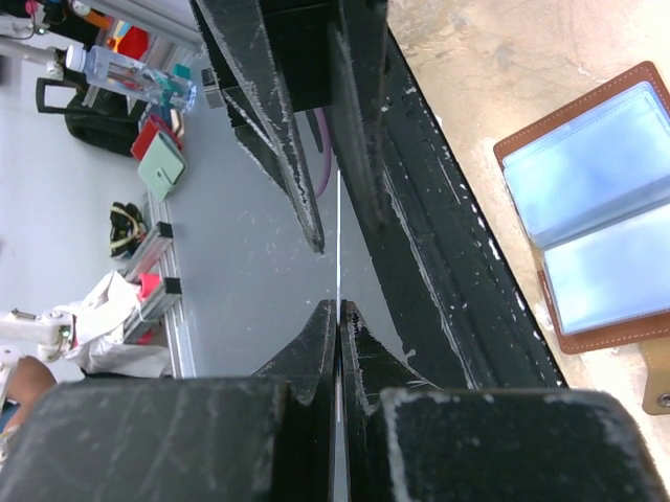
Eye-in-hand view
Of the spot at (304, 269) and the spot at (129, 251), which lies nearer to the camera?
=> The spot at (304, 269).
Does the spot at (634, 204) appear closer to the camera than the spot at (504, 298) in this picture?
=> Yes.
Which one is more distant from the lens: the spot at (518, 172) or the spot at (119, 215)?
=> The spot at (119, 215).
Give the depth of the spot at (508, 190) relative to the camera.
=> About 306 mm.
